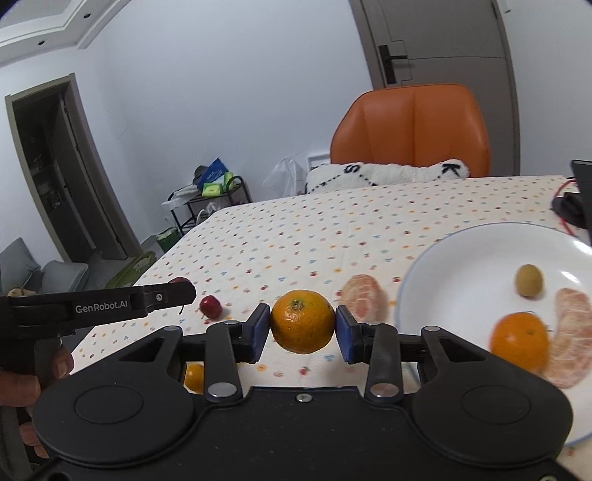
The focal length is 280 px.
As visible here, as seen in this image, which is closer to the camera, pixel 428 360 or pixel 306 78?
pixel 428 360

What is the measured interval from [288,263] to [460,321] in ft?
0.661

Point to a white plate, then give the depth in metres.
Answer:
(463, 255), 0.211 metres

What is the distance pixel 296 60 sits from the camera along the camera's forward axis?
4.485 ft

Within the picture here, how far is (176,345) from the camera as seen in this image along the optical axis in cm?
7.8

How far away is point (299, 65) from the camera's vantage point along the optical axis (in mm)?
1384

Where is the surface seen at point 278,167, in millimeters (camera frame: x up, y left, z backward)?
(445, 152, -1540)

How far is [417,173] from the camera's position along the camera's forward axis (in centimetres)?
62.3

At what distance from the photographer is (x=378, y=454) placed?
0.038 m

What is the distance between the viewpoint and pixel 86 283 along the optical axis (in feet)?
3.861

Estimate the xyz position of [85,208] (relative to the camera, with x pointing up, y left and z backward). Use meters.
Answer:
(0.394, 2.384, -2.296)

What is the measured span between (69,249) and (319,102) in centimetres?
332.5

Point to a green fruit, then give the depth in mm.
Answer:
(529, 279), 163 mm

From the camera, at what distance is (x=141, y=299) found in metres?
0.143

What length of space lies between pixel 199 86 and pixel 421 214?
6.112 feet

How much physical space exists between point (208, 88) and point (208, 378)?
198.8 cm

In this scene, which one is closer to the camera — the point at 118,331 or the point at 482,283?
the point at 482,283

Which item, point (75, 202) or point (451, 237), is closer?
point (451, 237)

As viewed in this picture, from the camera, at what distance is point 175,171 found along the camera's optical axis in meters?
2.047
